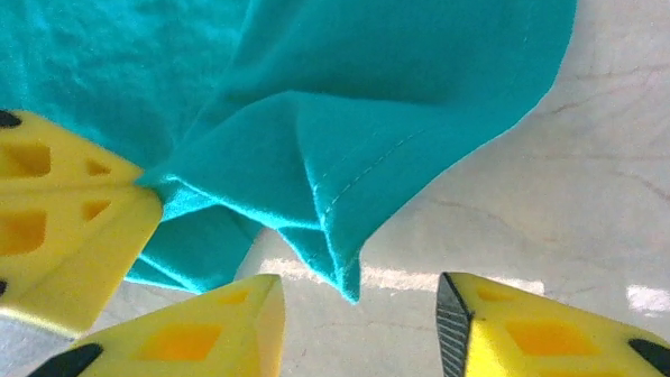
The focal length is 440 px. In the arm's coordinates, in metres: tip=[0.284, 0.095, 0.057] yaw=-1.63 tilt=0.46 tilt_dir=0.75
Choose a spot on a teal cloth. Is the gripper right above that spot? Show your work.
Teal cloth: at (293, 36)
Where the gripper would land: (411, 222)
Error right in the image ~ -0.030 m
Error up in the image ~ 0.056 m
Image right, in the arm's axes = (cos(yaw), sin(yaw)) = (cos(-1.63), sin(-1.63)) = (-0.059, -0.998)
Image up, in the arm's axes = (-sin(yaw), cos(yaw)) = (0.998, -0.059)
Move = error right * image right + error up * image up = -0.030 * (-0.059, -0.998) + 0.056 * (0.998, -0.059) = (0.058, 0.027) m
Target = tip + move = (0.284, 0.095) + (0.058, 0.027) = (0.342, 0.122) m
Length of the move = sqrt(0.058**2 + 0.027**2) = 0.064 m
Lined up (within 0.02 m)? 0.064 >= 0.02, so no
